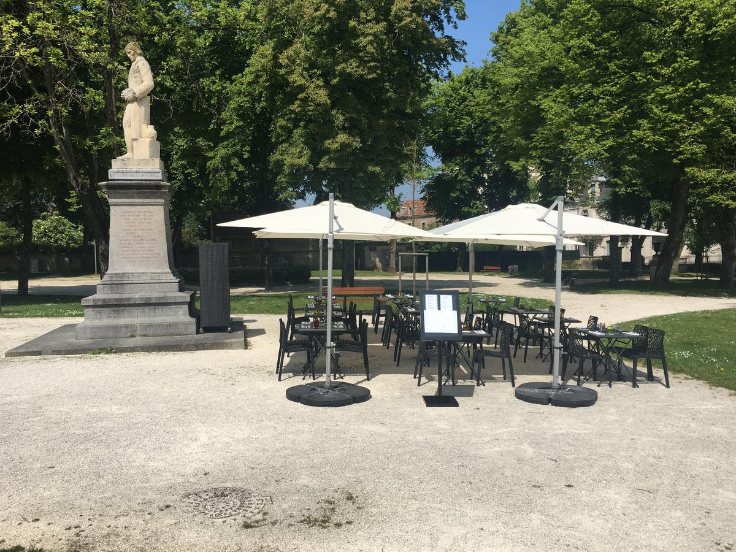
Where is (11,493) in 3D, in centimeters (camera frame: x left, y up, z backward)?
(299, -183, -467)

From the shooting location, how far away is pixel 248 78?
2377cm

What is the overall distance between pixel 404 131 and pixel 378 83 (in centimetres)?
270

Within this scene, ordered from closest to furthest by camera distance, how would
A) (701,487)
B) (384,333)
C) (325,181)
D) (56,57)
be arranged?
(701,487) < (384,333) < (56,57) < (325,181)

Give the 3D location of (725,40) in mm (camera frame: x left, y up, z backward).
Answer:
(-14770, 9749, -22984)

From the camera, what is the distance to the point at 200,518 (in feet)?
14.0

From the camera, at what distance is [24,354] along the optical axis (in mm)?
10812

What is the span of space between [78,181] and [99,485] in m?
17.8

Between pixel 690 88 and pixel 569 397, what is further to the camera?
pixel 690 88

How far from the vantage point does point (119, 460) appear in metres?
5.44

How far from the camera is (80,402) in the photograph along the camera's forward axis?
755 cm

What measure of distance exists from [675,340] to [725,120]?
1462cm

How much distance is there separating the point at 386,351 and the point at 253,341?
3.23 m

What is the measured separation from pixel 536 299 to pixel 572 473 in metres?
18.3

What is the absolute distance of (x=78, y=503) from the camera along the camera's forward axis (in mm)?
4492

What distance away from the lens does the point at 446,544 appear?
388 centimetres

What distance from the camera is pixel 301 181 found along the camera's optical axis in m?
25.3

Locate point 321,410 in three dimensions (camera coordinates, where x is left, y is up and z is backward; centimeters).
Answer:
(61, -175, -726)

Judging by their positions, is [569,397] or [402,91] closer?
[569,397]

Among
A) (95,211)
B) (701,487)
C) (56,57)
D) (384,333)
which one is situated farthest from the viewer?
(95,211)

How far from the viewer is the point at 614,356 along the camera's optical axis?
11148mm

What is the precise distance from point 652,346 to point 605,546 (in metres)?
5.64

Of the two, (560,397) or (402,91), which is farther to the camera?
(402,91)
